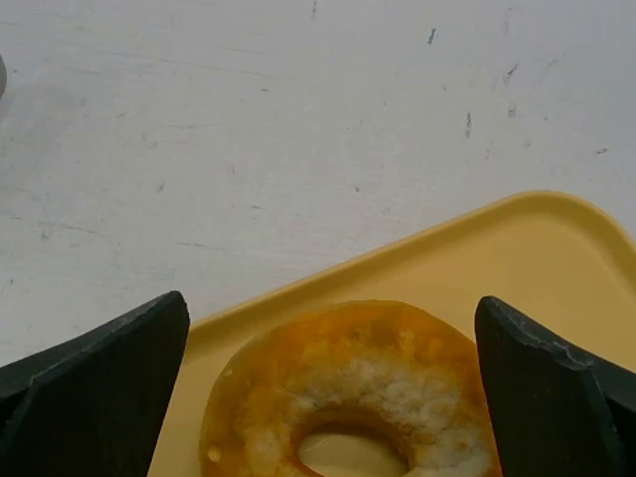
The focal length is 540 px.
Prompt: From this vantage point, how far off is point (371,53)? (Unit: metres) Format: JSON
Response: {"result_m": 0.273}

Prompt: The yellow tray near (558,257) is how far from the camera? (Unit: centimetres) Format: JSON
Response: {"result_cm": 21.4}

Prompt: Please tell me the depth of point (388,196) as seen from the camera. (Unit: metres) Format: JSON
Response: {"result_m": 0.231}

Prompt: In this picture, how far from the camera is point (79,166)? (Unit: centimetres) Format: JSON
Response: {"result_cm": 23.4}

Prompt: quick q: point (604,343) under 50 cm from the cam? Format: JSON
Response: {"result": true}

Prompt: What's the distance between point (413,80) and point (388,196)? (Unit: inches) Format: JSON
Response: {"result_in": 2.8}

